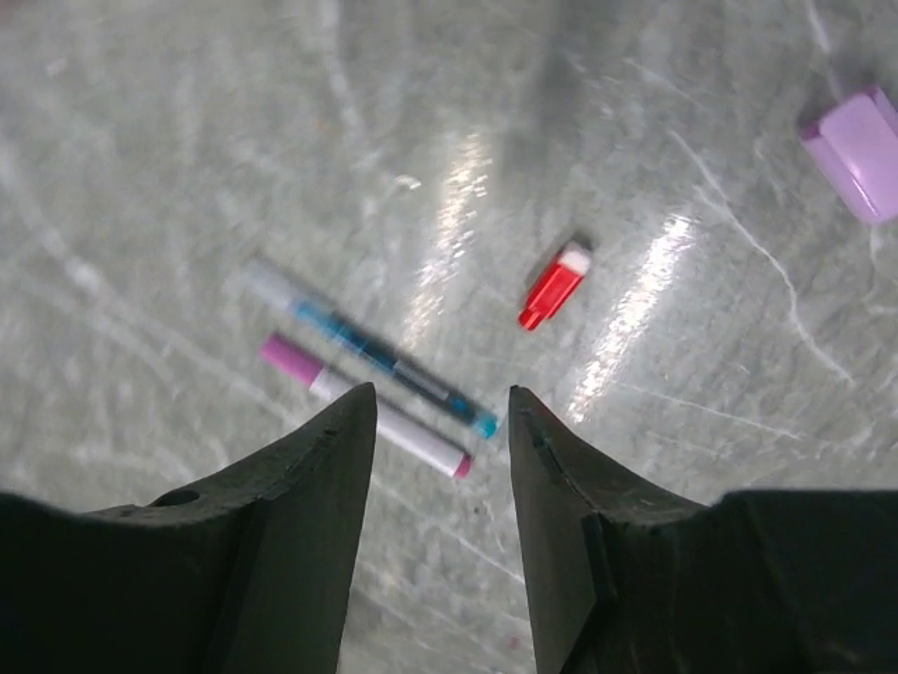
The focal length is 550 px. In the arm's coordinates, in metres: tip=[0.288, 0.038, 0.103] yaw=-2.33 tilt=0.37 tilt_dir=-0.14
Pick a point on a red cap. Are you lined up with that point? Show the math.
Red cap: pixel (554, 285)
Spot straight below the gripper: (500, 254)
Gap right in the picture ~ 0.024 m
Gap up in the picture ~ -0.006 m
Picture right, in the arm's axes = (cos(yaw), sin(yaw)) = (cos(-2.33), sin(-2.33)) = (-0.688, -0.725)
Picture up, in the arm's axes = (-sin(yaw), cos(yaw)) = (0.725, -0.688)
Move = gap right * picture right + gap up * picture up = 0.024 * (-0.688, -0.725) + (-0.006) * (0.725, -0.688) = (-0.021, -0.013) m
Goal = tip + move = (0.288, 0.038) + (-0.021, -0.013) = (0.267, 0.025) m
Length of the move = sqrt((-0.021)**2 + (-0.013)**2) = 0.025 m
Lined up (within 0.02 m)? 0.025 >= 0.02, so no
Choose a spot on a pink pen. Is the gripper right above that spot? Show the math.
Pink pen: pixel (407, 431)
Spot straight below the gripper: (500, 254)
Gap right in the picture ~ -0.044 m
Gap up in the picture ~ -0.101 m
Picture right, in the arm's axes = (cos(yaw), sin(yaw)) = (cos(-2.33), sin(-2.33)) = (-0.688, -0.725)
Picture up, in the arm's axes = (-sin(yaw), cos(yaw)) = (0.725, -0.688)
Move = gap right * picture right + gap up * picture up = -0.044 * (-0.688, -0.725) + (-0.101) * (0.725, -0.688) = (-0.043, 0.101) m
Goal = tip + move = (0.288, 0.038) + (-0.043, 0.101) = (0.245, 0.139) m
Length of the move = sqrt((-0.043)**2 + 0.101**2) = 0.110 m
Lined up (within 0.02 m)? 0.110 >= 0.02, so no
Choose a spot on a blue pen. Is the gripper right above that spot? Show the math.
Blue pen: pixel (372, 351)
Spot straight below the gripper: (500, 254)
Gap right in the picture ~ -0.059 m
Gap up in the picture ~ -0.054 m
Picture right, in the arm's axes = (cos(yaw), sin(yaw)) = (cos(-2.33), sin(-2.33)) = (-0.688, -0.725)
Picture up, in the arm's axes = (-sin(yaw), cos(yaw)) = (0.725, -0.688)
Move = gap right * picture right + gap up * picture up = -0.059 * (-0.688, -0.725) + (-0.054) * (0.725, -0.688) = (0.001, 0.080) m
Goal = tip + move = (0.288, 0.038) + (0.001, 0.080) = (0.289, 0.118) m
Length of the move = sqrt(0.001**2 + 0.080**2) = 0.080 m
Lined up (within 0.02 m)? 0.080 >= 0.02, so no
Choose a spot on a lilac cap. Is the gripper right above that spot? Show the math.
Lilac cap: pixel (859, 152)
Spot straight below the gripper: (500, 254)
Gap right in the picture ~ 0.112 m
Gap up in the picture ~ 0.052 m
Picture right, in the arm's axes = (cos(yaw), sin(yaw)) = (cos(-2.33), sin(-2.33)) = (-0.688, -0.725)
Picture up, in the arm's axes = (-sin(yaw), cos(yaw)) = (0.725, -0.688)
Move = gap right * picture right + gap up * picture up = 0.112 * (-0.688, -0.725) + 0.052 * (0.725, -0.688) = (-0.039, -0.117) m
Goal = tip + move = (0.288, 0.038) + (-0.039, -0.117) = (0.249, -0.079) m
Length of the move = sqrt((-0.039)**2 + (-0.117)**2) = 0.123 m
Lined up (within 0.02 m)? 0.123 >= 0.02, so no
